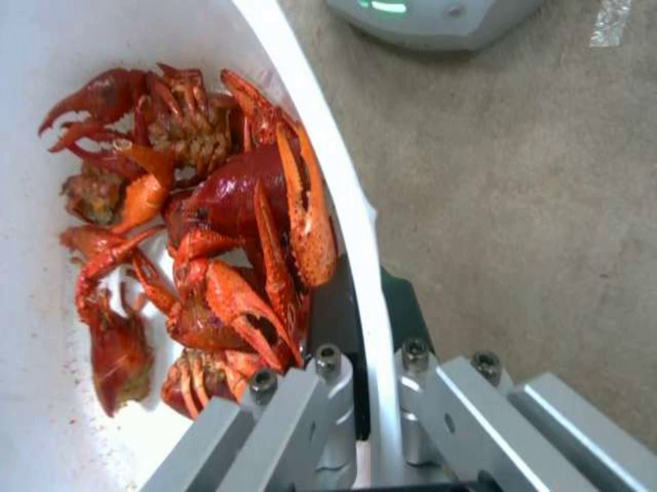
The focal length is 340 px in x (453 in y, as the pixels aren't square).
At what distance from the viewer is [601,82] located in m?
0.595

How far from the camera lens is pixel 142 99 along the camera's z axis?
0.549 ft

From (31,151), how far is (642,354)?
2.729 ft

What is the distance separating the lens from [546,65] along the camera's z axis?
24.69 inches

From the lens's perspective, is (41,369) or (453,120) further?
(453,120)

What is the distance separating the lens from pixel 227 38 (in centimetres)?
14.6

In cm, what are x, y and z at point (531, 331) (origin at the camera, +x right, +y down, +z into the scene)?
(39.4, 12.3, 64.5)

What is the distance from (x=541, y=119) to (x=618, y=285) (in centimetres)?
26.3

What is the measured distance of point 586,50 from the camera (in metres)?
0.600

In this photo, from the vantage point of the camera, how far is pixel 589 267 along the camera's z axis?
0.608m

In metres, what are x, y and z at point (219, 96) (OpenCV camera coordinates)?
(-0.054, -0.056, 0.166)

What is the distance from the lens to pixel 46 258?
18.5cm

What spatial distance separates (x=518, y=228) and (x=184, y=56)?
2.188ft

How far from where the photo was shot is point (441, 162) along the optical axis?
0.716 metres

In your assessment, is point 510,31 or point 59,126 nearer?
point 59,126

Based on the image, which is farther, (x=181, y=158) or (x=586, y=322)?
(x=586, y=322)

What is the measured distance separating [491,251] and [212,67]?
649 mm

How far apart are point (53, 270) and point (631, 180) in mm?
802

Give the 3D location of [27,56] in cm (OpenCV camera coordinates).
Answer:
(-13.5, -6.4, 14.8)

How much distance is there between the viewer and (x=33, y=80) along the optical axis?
0.154m
